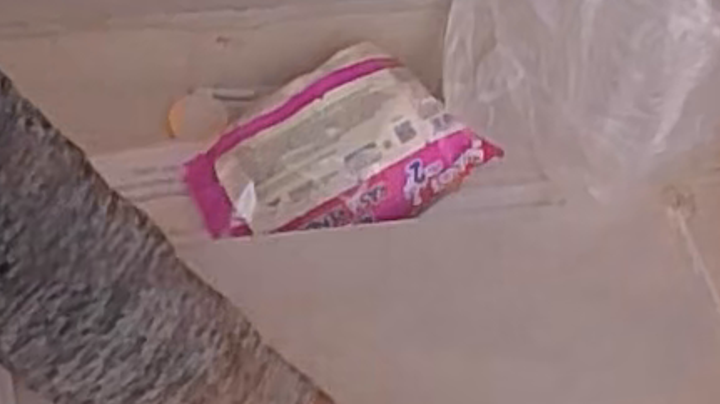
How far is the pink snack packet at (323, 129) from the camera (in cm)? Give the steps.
Edges: (215, 238), (425, 86)
Physical size: about 15.4 cm
Apparent size = sqrt((425 - 215)^2 + (238 - 86)^2) = 259 px
Focal length: about 1140 px
Distance from the camera = focal length * physical size / apparent size = 1140 * 15.4 / 259 = 67.8 cm
